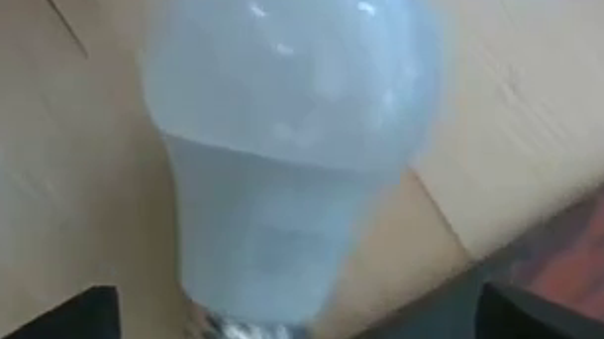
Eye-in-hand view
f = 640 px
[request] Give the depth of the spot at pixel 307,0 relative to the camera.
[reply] Somewhere near 4.6 in.
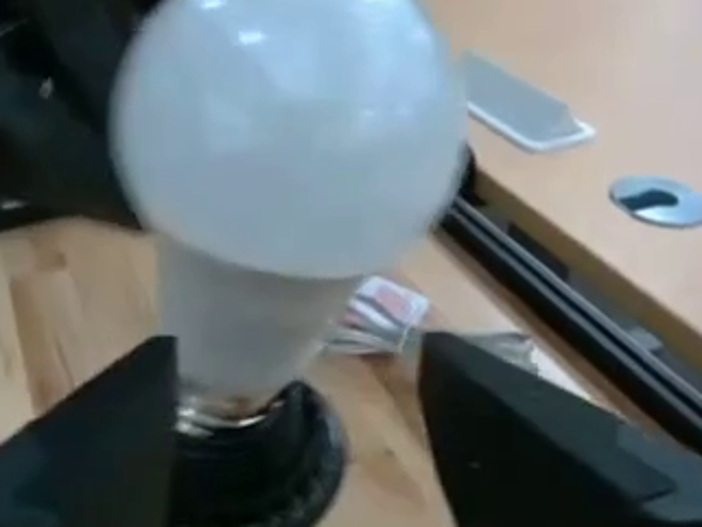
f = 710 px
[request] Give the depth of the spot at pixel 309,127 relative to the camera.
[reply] Somewhere near 4.1 in.
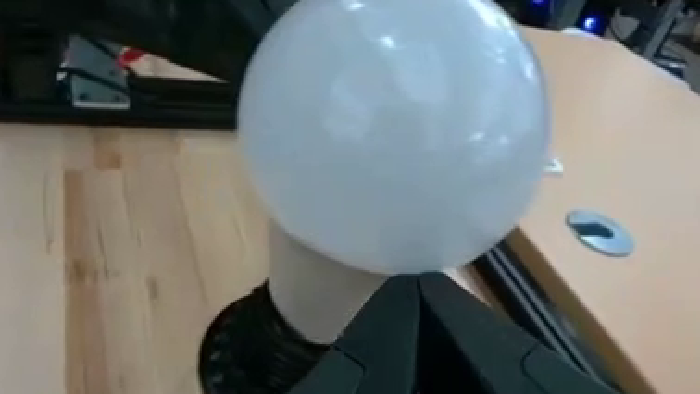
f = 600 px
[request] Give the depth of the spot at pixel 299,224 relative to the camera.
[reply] Somewhere near 4.4 in.
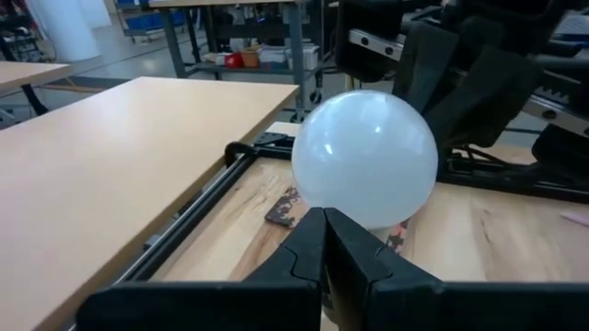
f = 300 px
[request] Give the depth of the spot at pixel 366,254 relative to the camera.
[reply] Somewhere near 2.7 in.
